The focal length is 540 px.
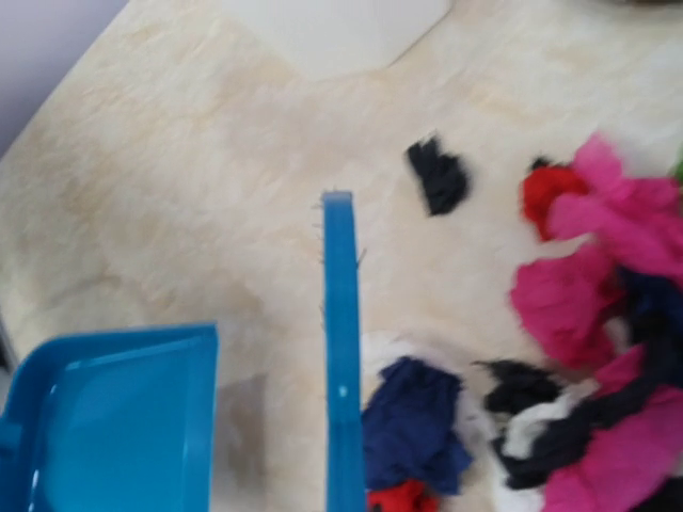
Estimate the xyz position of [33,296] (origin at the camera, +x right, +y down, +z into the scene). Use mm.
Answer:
(-276, 36, 458)

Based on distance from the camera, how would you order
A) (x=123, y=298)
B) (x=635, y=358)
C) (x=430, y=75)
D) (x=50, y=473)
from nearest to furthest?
(x=635, y=358)
(x=50, y=473)
(x=430, y=75)
(x=123, y=298)

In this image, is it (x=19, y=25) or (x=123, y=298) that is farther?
(x=19, y=25)

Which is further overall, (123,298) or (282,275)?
(123,298)

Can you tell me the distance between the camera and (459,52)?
1.153ft

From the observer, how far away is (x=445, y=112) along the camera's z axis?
338 millimetres

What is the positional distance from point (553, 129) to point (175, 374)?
25.2 cm

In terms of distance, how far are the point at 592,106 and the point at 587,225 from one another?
117 mm

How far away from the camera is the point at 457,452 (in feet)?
0.768

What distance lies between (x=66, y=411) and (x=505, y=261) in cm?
25.1

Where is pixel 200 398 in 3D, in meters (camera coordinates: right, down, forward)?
(-0.069, 0.072, 0.266)

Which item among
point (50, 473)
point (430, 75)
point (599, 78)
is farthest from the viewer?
point (430, 75)

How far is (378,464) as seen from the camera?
0.243 meters

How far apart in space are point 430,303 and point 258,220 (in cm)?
13.9

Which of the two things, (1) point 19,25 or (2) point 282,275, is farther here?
(1) point 19,25

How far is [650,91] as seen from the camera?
0.282 m

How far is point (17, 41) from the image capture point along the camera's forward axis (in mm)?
581

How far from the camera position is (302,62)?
1.246 feet

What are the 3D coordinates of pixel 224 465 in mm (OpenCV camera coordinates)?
(-67, 125, 310)

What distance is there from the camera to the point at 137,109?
49.6 cm

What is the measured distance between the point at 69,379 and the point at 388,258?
19.5cm

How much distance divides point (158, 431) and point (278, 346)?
0.092 meters

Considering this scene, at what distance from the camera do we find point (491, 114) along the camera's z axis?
0.323 metres
